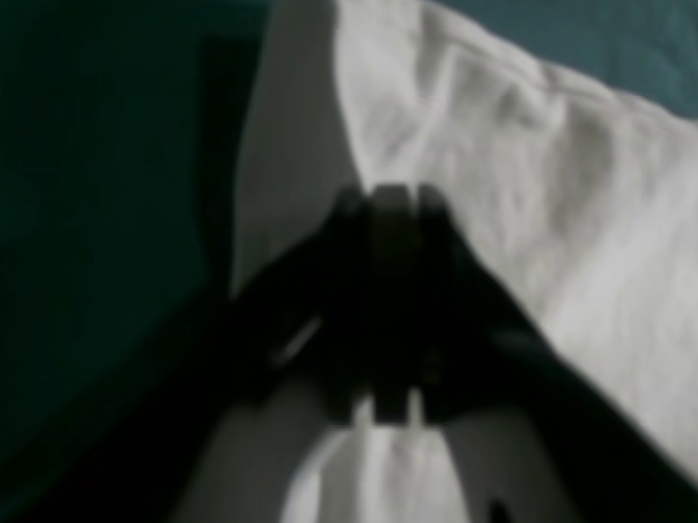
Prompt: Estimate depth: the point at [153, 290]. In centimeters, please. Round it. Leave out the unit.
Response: 11

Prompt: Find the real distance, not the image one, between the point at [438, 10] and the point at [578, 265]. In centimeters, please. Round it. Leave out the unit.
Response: 8

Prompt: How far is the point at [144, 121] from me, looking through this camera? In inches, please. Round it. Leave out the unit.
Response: 4

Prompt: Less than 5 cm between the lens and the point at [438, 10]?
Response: no

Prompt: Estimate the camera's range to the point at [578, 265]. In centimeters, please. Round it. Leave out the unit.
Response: 16

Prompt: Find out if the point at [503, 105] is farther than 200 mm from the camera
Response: no

